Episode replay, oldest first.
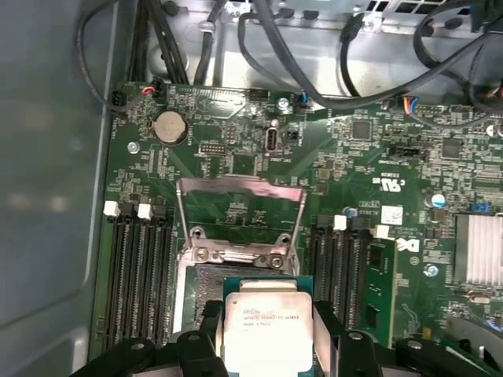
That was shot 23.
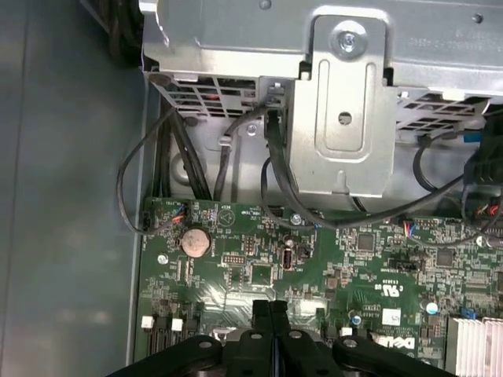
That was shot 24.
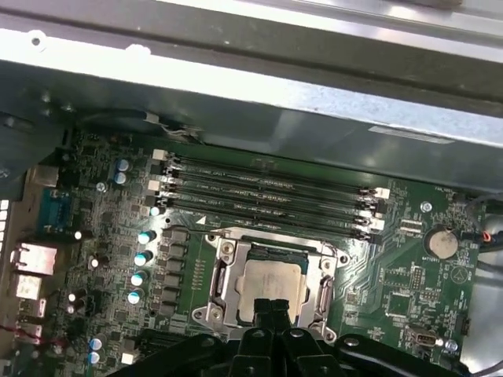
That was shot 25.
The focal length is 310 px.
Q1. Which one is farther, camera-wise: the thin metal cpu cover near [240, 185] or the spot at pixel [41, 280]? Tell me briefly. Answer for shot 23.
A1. The thin metal cpu cover near [240, 185] is more distant.

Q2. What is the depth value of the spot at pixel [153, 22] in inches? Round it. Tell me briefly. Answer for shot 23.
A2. About 8 in.

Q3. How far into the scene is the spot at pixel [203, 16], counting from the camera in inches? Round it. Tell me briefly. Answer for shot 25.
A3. 3 in.

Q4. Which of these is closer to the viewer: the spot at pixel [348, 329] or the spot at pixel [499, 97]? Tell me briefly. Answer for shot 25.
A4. The spot at pixel [499, 97] sits closer.

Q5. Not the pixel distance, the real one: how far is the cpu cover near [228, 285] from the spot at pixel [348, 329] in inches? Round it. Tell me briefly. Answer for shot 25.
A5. I'd say 4 in.

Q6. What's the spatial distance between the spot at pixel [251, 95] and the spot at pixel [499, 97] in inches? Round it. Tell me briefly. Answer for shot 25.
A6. Best guess: 2 in.

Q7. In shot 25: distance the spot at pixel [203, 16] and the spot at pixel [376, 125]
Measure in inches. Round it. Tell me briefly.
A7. Looks like 2 in.

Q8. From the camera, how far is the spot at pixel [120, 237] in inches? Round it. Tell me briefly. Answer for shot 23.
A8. About 8 in from the camera.

